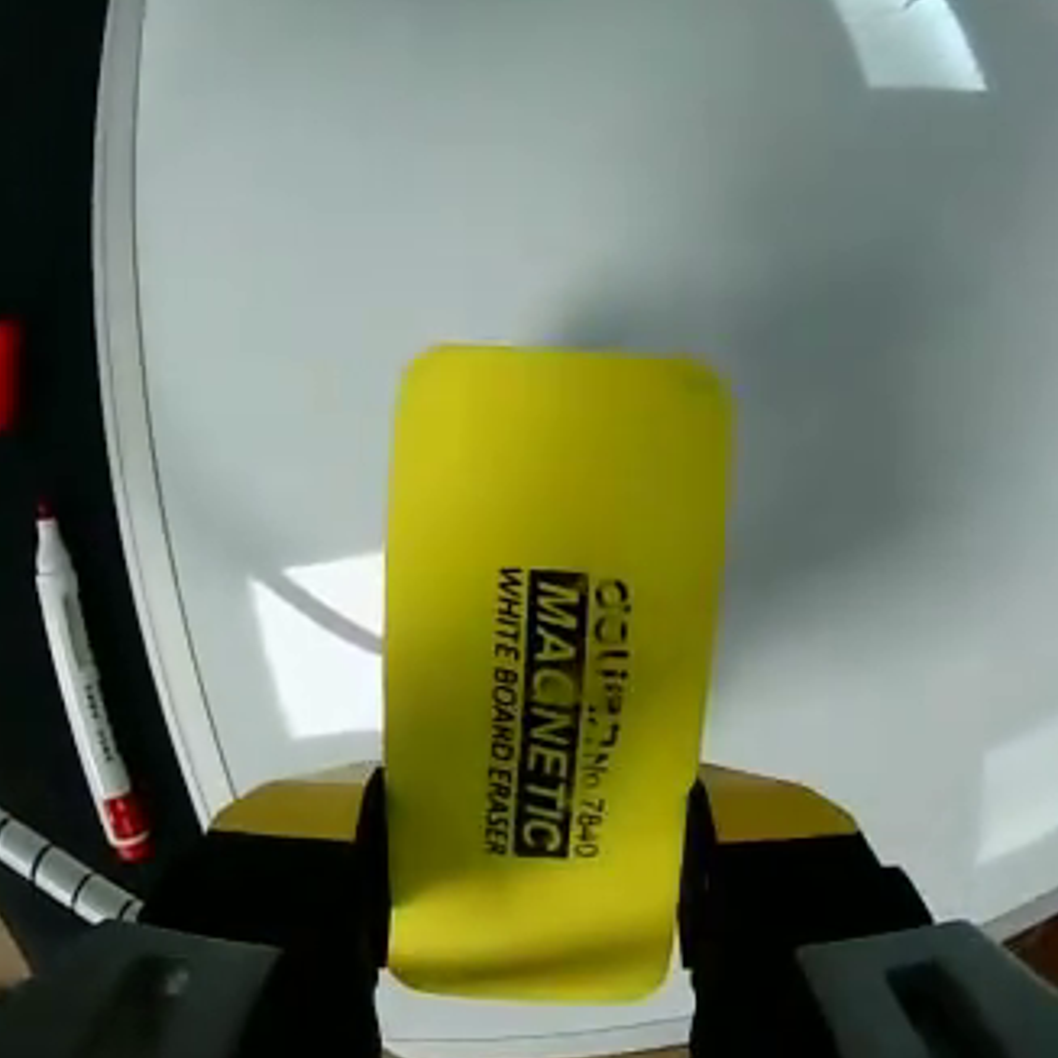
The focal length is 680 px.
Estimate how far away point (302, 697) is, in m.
0.181
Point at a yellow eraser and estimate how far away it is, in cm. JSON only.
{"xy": [558, 486], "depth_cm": 8.8}
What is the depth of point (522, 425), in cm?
8.9
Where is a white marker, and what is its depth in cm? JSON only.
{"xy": [105, 768], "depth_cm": 18.2}
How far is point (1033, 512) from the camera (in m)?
0.171
